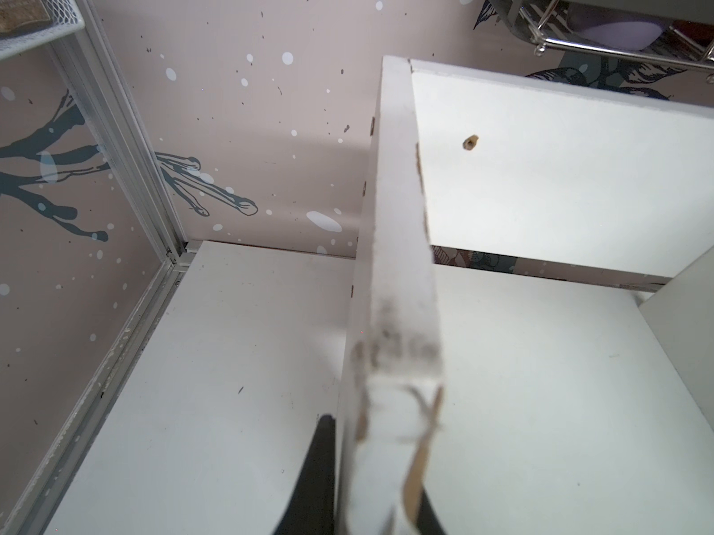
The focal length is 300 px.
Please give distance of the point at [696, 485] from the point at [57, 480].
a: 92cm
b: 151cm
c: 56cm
c
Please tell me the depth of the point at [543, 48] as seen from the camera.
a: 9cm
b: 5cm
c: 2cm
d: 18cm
d
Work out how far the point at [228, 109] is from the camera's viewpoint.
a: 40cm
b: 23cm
a
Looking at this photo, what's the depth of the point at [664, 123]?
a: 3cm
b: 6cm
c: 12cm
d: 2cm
c
